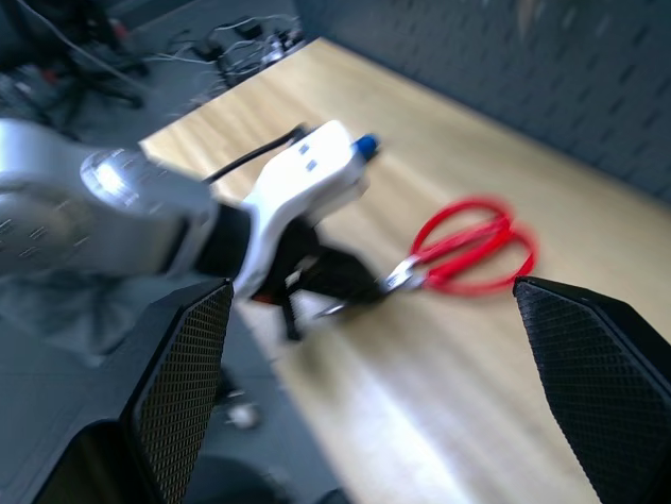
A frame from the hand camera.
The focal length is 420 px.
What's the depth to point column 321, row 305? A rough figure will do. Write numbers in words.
Thirty-two centimetres
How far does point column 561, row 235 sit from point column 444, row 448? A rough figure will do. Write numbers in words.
Eighteen centimetres
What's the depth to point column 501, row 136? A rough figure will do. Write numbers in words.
Thirty-nine centimetres
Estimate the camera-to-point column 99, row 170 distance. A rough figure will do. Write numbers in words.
Nineteen centimetres
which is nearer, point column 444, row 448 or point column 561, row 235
Point column 444, row 448
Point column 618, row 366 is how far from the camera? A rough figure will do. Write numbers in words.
Seven centimetres
